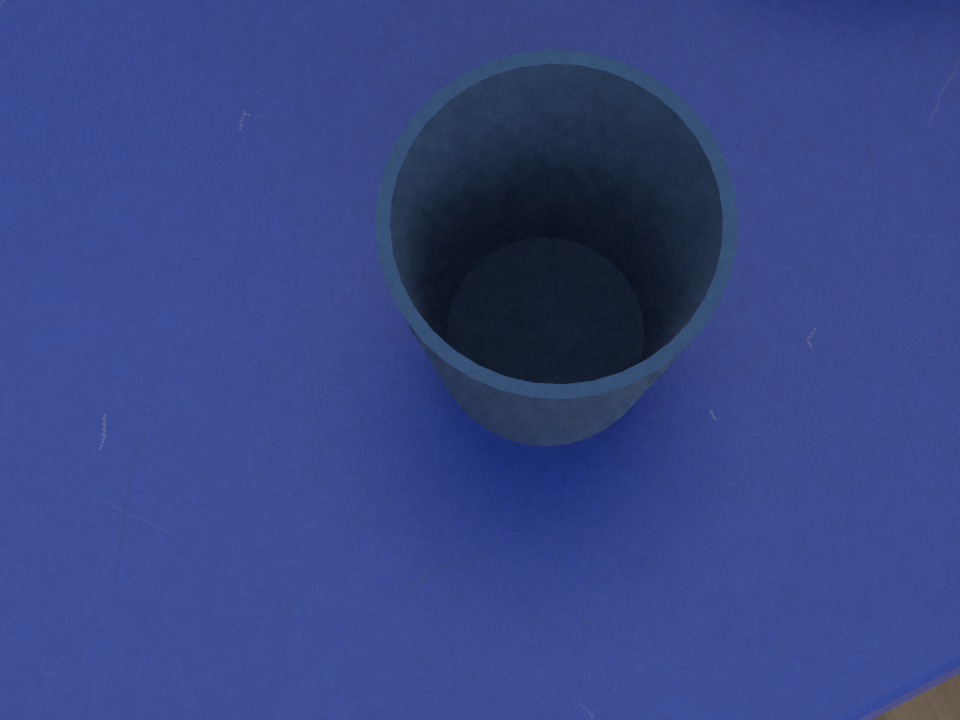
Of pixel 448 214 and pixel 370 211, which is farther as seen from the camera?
pixel 370 211

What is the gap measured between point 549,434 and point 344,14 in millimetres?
119

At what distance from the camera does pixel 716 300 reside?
66.2 centimetres

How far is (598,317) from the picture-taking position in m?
0.76

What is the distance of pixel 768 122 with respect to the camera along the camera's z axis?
77.1cm

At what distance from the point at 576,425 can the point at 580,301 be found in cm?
5.1

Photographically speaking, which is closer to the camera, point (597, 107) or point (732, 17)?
point (597, 107)

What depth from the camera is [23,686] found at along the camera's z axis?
2.428ft

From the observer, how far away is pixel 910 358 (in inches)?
29.86

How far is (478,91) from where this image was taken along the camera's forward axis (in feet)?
2.22

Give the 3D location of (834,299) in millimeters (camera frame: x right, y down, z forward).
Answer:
(81, -14, 762)

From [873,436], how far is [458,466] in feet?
0.31

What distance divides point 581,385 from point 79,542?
147 mm

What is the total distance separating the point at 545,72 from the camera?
0.68 metres

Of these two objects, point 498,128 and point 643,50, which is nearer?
point 498,128

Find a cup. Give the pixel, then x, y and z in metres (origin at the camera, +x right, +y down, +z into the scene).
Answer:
(554,238), at (0.017, -0.028, 0.761)

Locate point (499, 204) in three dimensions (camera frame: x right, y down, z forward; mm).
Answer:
(4, -34, 736)

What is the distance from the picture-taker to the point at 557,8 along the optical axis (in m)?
0.78
